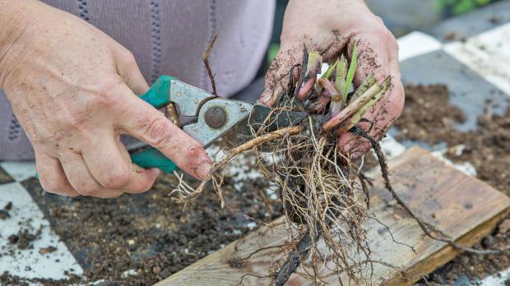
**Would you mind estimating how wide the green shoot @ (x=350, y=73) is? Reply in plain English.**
I'd estimate 0.6 cm.

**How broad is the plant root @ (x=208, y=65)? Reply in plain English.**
Approximately 0.3 cm.

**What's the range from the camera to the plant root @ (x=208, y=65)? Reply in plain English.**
I'd say 69.7 cm.

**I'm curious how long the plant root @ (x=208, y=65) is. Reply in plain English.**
Roughly 4.8 cm at its longest.

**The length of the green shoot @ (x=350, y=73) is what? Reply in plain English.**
5.0 cm, roughly.

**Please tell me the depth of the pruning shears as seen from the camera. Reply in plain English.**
Looks like 69.5 cm.

